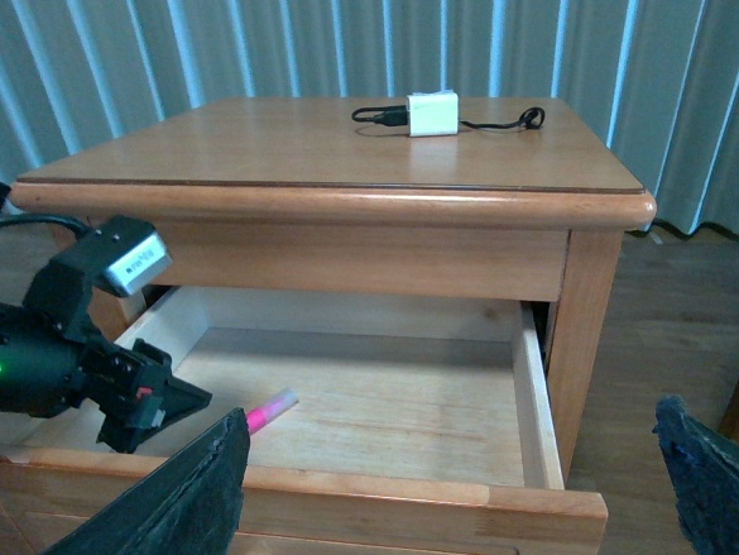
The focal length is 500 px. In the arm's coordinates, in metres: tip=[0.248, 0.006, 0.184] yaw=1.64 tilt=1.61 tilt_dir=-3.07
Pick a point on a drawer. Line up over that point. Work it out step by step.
Drawer: pixel (536, 402)
Spot straight below the gripper: below the image
Gap right in the image ≈ 0.078 m
Gap up in the image ≈ 0.202 m
Image right, in the arm's axes = (cos(yaw), sin(yaw)) = (cos(1.64), sin(1.64)) = (-0.069, 0.998)
Image up, in the arm's axes = (-sin(yaw), cos(yaw)) = (-0.998, -0.069)
Move = gap right × image right + gap up × image up = 0.078 × (-0.069, 0.998) + 0.202 × (-0.998, -0.069) = (-0.207, 0.064) m
Target = tip + move = (0.248, 0.006) + (-0.207, 0.064) = (0.041, 0.070) m
Distance to move = √((-0.207)² + 0.064²) = 0.217 m
Lined up before the move (within 0.02 m)? 0.217 ≥ 0.02, so no
